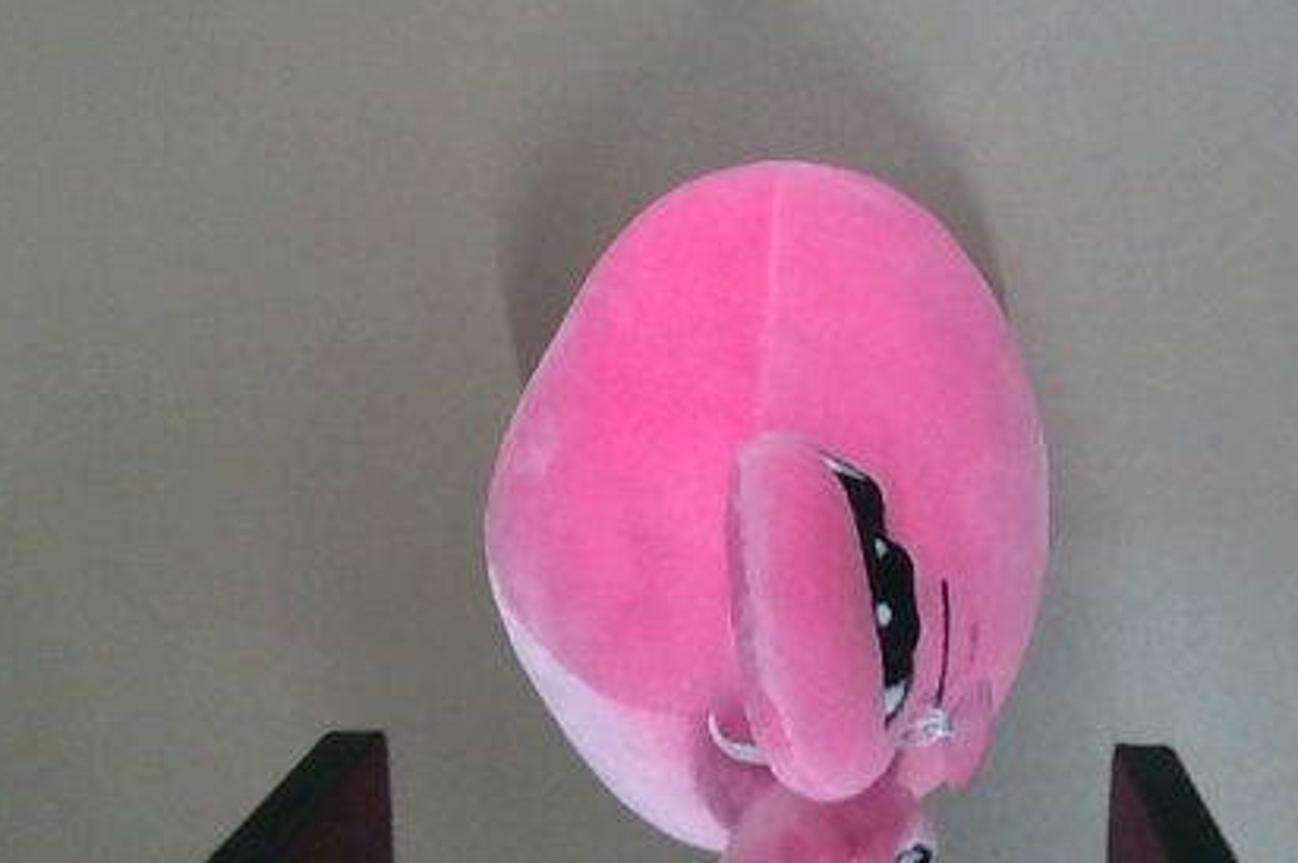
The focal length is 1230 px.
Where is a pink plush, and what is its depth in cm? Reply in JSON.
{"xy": [767, 518], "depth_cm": 21.4}
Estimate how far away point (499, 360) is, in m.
0.400
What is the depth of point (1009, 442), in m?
0.301
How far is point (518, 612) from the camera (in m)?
0.290
